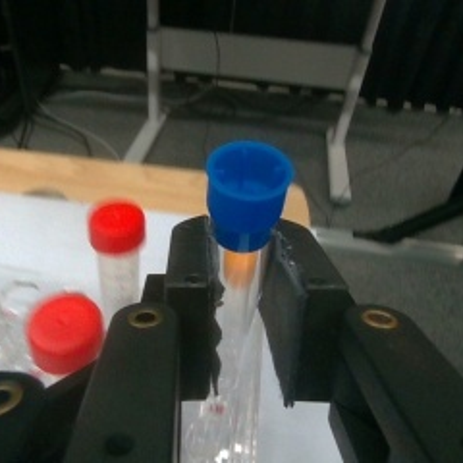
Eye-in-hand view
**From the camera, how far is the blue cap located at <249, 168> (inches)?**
3 inches from the camera.

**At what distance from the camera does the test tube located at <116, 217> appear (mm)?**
151 millimetres, roughly.

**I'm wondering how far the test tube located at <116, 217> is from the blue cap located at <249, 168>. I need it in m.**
It comes to 0.09 metres.

